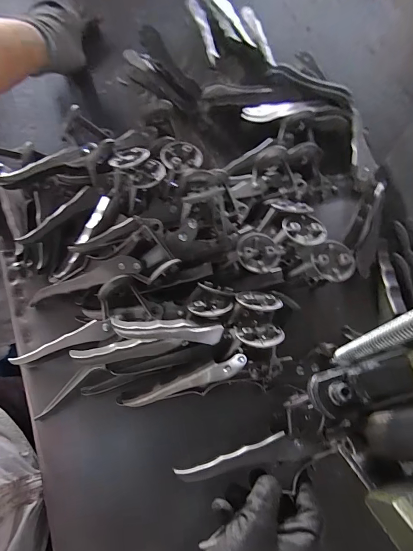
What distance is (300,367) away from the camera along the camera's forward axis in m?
0.345

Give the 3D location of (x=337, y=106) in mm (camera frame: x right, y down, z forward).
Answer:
(179, -220, 547)

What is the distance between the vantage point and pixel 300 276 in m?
0.375

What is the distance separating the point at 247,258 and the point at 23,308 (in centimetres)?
26.6

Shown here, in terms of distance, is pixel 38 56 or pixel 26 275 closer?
pixel 26 275

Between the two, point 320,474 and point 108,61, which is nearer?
point 320,474

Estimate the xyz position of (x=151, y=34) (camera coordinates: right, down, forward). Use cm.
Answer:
(-8.6, -33.1, 56.1)

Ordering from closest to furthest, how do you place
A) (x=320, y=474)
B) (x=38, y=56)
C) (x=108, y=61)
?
(x=320, y=474), (x=38, y=56), (x=108, y=61)

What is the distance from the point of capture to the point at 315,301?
43.9 centimetres

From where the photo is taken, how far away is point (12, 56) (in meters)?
0.398

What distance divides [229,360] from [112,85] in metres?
0.471

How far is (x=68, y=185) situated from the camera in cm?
43.2

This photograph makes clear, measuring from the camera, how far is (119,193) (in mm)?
399

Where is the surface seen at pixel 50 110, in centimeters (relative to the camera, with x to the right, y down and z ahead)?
(-23.5, -22.9, 52.3)

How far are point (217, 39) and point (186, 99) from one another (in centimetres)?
14.8

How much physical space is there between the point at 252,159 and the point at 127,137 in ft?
0.554

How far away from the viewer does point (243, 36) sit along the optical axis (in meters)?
0.631

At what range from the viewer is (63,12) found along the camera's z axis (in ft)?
1.583

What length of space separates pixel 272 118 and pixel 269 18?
0.248 meters

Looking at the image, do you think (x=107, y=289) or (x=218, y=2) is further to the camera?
(x=218, y=2)

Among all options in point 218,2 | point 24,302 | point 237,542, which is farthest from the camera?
point 218,2

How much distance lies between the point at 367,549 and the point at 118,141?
1.836ft

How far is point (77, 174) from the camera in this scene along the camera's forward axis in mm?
431
